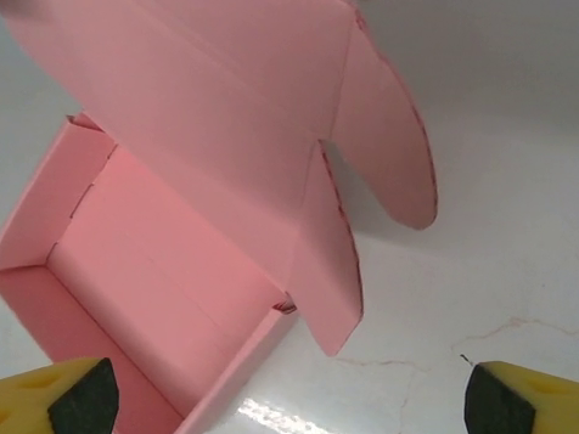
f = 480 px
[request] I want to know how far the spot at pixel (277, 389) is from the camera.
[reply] Approximately 245mm.
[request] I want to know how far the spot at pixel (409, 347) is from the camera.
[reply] Approximately 222mm.
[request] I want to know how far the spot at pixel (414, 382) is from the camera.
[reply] Approximately 221mm.
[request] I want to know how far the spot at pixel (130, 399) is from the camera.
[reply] Approximately 256mm.
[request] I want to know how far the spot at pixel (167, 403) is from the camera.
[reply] Approximately 264mm.
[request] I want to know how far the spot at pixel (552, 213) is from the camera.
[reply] Approximately 202mm.
